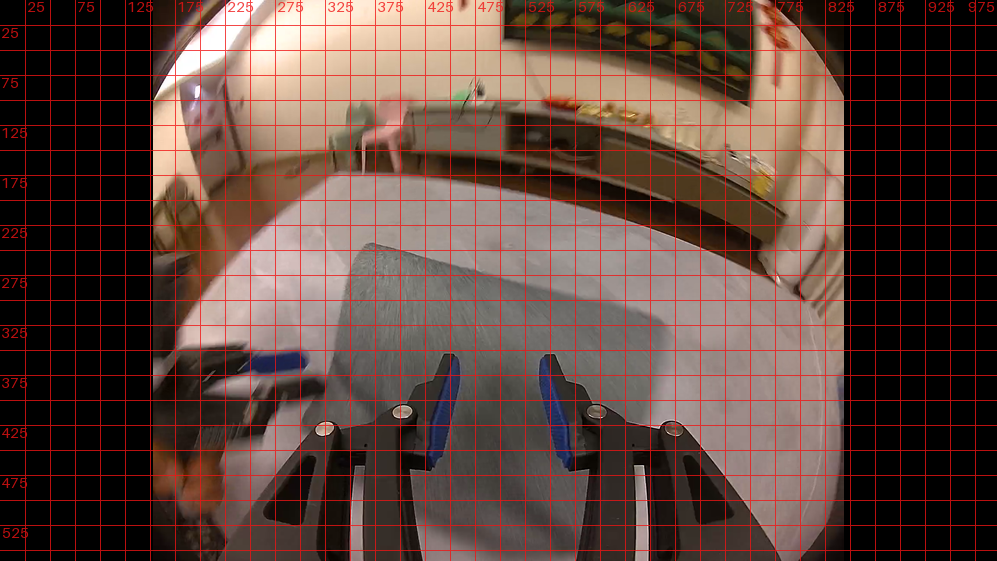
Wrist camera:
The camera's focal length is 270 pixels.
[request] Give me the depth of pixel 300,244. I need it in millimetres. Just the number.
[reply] 408
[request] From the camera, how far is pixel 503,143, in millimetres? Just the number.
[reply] 1454
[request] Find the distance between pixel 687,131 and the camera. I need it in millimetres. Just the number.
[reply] 1102
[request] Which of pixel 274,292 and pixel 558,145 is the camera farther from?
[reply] pixel 558,145
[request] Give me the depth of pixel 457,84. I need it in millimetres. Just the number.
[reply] 1515
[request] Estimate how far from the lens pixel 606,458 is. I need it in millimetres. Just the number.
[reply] 60
